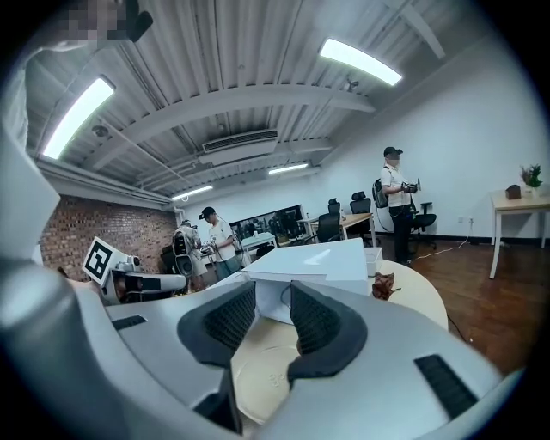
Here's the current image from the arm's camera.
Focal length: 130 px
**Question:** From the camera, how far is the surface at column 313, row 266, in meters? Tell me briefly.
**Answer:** Along the camera's viewing axis, the surface at column 313, row 266 is 0.376 m out.

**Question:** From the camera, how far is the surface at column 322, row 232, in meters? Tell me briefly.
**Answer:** Along the camera's viewing axis, the surface at column 322, row 232 is 2.121 m out.

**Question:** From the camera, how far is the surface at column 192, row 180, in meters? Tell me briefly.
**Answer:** Along the camera's viewing axis, the surface at column 192, row 180 is 3.608 m out.

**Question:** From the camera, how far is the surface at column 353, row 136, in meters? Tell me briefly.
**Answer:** Along the camera's viewing axis, the surface at column 353, row 136 is 2.485 m out.

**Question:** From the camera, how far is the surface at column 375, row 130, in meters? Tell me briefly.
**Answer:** Along the camera's viewing axis, the surface at column 375, row 130 is 1.926 m out.

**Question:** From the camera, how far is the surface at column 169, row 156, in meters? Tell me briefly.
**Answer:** Along the camera's viewing axis, the surface at column 169, row 156 is 2.195 m out.

